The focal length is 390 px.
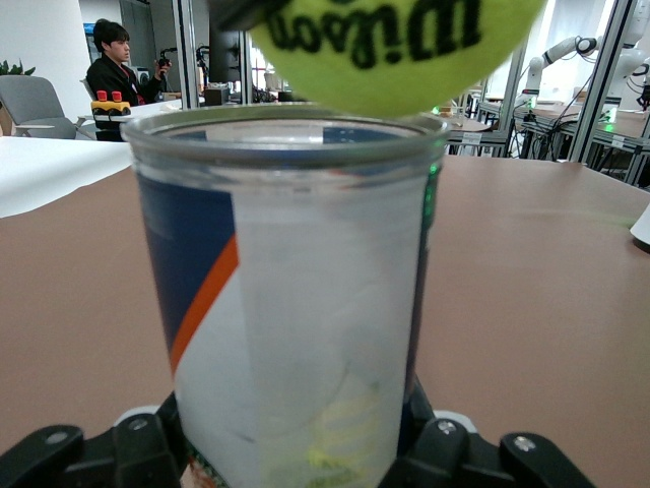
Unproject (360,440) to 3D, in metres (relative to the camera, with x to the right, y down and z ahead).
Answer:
(0.008, 0.048, 0.099)

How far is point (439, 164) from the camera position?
0.086 meters

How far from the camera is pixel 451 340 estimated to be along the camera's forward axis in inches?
14.31

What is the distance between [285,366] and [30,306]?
40.9cm

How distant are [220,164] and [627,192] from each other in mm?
1054

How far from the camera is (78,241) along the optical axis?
20.49 inches

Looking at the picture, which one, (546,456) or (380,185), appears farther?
(546,456)

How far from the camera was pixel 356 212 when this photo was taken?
3.00 inches

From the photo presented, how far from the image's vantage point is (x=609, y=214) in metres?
0.725

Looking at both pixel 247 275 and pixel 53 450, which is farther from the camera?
pixel 53 450

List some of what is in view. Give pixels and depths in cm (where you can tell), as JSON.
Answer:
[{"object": "seated person", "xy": [120, 76]}, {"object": "can", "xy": [289, 304], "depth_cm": 8.0}]

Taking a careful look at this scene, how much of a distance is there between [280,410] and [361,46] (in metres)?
0.079

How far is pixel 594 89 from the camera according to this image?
1.031 meters

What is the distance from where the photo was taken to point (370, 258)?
0.266ft

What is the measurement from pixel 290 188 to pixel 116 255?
1.606ft

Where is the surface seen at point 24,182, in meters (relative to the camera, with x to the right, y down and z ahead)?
(-0.596, -0.129, 0.766)

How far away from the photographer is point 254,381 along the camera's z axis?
0.288 feet

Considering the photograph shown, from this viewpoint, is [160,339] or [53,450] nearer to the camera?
[53,450]
